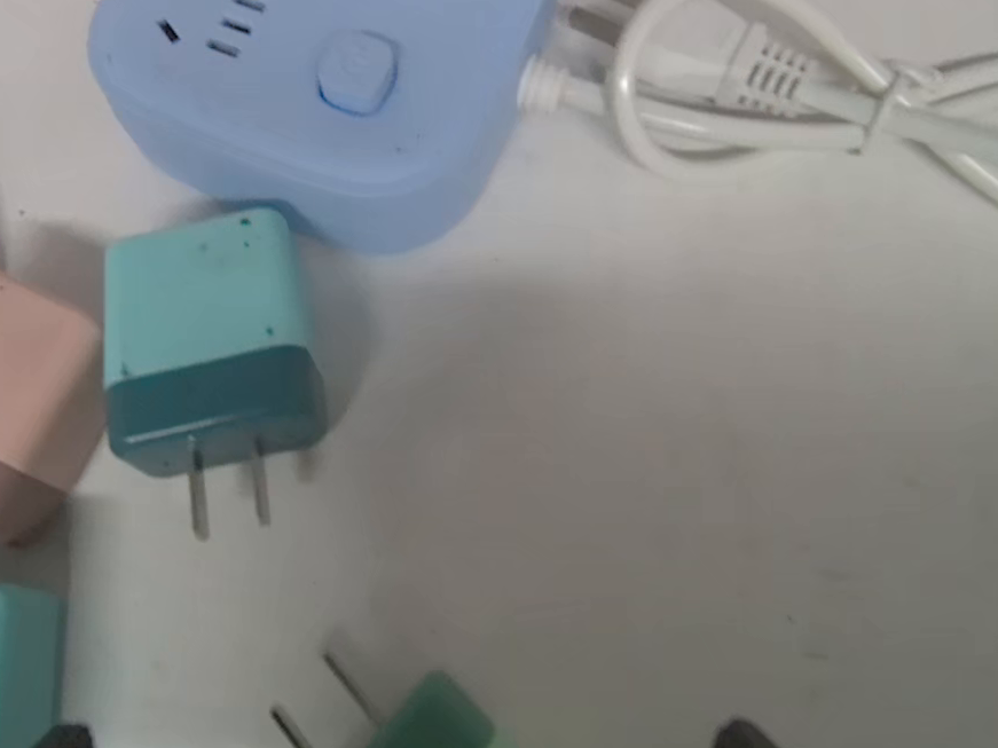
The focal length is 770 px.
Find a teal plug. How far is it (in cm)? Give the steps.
Pixel: (212, 380)
Edge pixels: (105, 396), (312, 356)
Span in the image = sqrt((312 - 105)^2 + (396 - 356)^2) = 211 px
Real span ≈ 4.1 cm
Depth = focal length * real span / span in the image = 770 * 4.1 / 211 = 15.0 cm
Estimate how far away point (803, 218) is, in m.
0.183
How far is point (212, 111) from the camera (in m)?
0.168
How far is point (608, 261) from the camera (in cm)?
18.2
